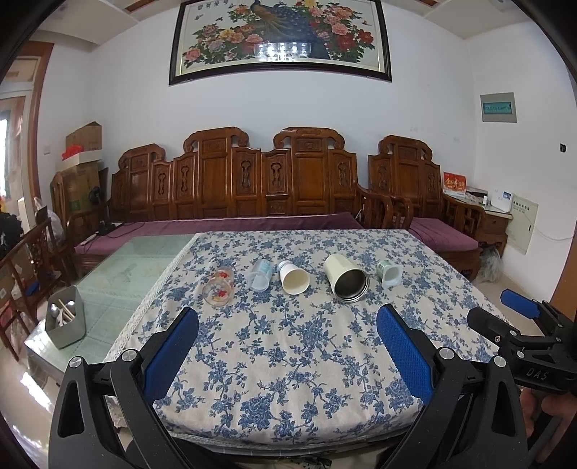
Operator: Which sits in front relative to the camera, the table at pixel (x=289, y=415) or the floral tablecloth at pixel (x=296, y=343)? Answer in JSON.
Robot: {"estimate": "table"}
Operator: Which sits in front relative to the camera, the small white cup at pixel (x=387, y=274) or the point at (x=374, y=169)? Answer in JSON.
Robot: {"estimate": "small white cup at pixel (x=387, y=274)"}
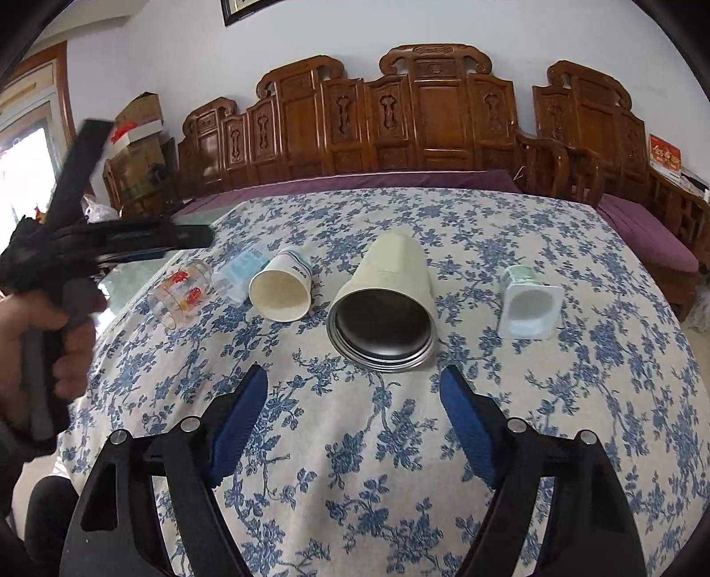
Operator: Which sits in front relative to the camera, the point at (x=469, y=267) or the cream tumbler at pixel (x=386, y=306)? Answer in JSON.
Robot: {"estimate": "cream tumbler at pixel (x=386, y=306)"}
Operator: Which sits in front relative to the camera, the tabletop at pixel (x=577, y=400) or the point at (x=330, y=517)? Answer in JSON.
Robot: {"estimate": "point at (x=330, y=517)"}
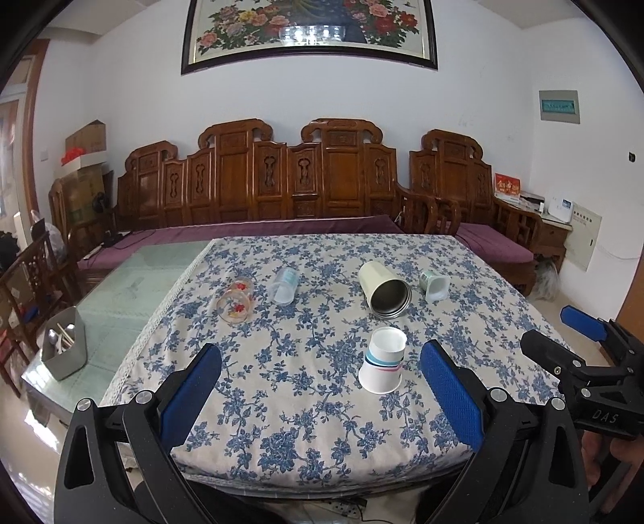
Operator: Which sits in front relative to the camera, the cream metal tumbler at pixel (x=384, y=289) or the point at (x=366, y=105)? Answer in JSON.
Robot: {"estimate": "cream metal tumbler at pixel (x=384, y=289)"}
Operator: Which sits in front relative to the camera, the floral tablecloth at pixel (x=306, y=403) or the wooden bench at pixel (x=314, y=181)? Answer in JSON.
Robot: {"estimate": "floral tablecloth"}
